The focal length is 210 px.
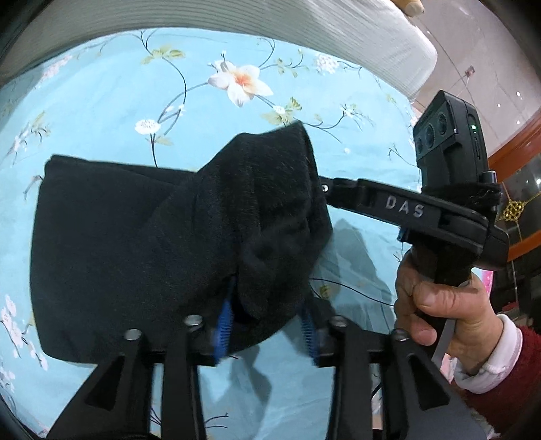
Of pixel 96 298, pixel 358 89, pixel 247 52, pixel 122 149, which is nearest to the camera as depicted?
pixel 96 298

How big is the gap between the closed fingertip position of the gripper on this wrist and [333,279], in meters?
0.119

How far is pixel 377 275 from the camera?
24.0cm

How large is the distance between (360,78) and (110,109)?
585 mm

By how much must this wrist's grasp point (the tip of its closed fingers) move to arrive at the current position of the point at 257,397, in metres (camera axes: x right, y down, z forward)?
(-0.008, 0.125, 0.017)

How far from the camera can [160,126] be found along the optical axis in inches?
8.63

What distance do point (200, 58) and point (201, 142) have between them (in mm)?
196

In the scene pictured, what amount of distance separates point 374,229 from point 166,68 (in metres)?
0.411

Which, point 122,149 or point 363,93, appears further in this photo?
point 363,93

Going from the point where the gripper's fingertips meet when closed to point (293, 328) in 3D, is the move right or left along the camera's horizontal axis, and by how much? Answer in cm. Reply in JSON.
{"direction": "right", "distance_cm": 2.6}

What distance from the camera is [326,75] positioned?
1.248 feet

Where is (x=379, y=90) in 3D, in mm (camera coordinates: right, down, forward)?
(331, -401, 452)

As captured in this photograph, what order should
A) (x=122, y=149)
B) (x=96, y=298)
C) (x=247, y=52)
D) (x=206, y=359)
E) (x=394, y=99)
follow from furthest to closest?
(x=394, y=99) > (x=247, y=52) > (x=122, y=149) > (x=96, y=298) > (x=206, y=359)

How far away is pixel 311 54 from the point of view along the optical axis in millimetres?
372

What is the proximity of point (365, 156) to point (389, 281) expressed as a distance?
21.6 centimetres

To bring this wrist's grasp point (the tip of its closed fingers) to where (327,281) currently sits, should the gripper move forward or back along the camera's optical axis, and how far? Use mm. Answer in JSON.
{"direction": "forward", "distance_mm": 87}

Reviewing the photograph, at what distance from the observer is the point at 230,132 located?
0.253 m

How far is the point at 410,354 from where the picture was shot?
5.0 centimetres

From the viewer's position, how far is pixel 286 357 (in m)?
0.171

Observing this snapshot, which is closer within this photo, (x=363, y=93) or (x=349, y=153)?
(x=349, y=153)

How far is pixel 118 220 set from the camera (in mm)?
151

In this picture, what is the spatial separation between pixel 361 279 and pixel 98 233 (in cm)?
28.8

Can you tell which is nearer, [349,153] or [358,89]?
[349,153]

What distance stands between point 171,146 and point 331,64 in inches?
17.98

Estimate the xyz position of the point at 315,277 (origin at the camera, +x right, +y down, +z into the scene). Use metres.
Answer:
(0.052, 0.054, 0.214)

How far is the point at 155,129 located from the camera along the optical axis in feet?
0.707

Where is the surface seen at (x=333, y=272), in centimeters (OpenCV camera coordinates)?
(7.6, 5.2, 22.4)
